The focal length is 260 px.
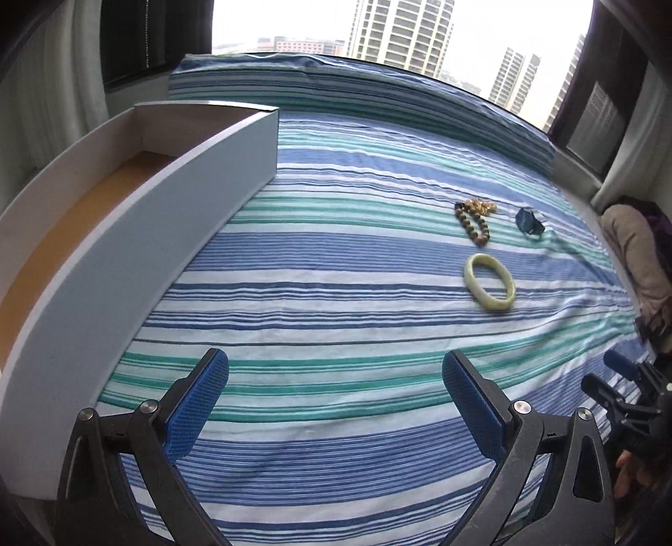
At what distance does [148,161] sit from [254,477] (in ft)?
1.559

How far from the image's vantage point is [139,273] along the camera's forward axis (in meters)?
0.169

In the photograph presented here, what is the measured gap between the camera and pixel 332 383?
0.190m

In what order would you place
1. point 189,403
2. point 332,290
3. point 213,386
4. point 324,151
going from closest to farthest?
point 189,403
point 213,386
point 332,290
point 324,151

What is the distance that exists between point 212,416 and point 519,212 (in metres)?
0.532

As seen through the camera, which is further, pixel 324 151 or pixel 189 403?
pixel 324 151

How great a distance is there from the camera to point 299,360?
19.6 cm

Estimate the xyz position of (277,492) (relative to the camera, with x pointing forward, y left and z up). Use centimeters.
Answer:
(13.2, 3.9, -14.9)

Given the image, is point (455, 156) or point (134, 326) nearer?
point (134, 326)

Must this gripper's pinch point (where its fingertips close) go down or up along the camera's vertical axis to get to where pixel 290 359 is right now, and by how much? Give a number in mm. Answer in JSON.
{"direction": "down", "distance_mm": 29}

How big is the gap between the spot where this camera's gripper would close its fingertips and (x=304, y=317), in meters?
0.092

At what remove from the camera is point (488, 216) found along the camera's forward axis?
0.373 metres

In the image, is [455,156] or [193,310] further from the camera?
[455,156]

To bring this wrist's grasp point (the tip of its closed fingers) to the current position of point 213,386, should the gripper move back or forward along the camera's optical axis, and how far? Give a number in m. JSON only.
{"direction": "back", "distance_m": 0.038}

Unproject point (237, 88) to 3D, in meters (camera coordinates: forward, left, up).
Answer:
(0.461, 0.227, 0.450)

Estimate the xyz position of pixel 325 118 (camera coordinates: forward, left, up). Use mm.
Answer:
(503, 18, 360)

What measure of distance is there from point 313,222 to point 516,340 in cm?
27.0

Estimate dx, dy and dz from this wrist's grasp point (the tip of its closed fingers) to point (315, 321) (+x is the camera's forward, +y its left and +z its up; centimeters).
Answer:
(8.9, 1.5, -0.2)

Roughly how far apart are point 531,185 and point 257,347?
2.507 ft

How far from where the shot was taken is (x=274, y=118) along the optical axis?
26.1 centimetres

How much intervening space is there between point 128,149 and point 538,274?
74.6cm

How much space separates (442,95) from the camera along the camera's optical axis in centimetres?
50.6

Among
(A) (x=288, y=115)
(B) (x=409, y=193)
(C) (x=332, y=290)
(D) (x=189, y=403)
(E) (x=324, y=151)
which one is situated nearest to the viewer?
(D) (x=189, y=403)

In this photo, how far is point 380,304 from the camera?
239mm

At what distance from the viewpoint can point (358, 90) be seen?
49.9 centimetres

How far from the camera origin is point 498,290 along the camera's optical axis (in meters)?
0.274

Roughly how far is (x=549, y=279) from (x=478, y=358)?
0.240m
